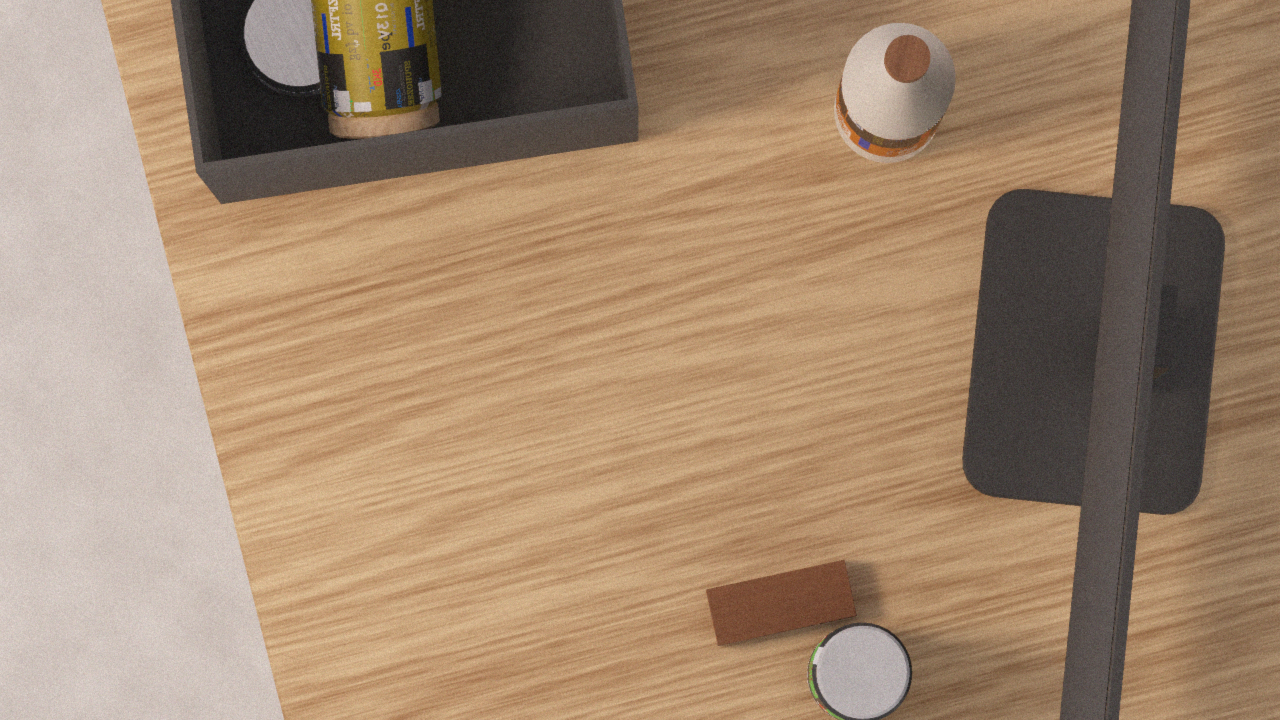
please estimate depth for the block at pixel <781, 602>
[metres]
around 3.84 m
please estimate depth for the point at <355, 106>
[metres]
around 3.78 m
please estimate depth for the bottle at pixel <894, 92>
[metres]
around 3.65 m
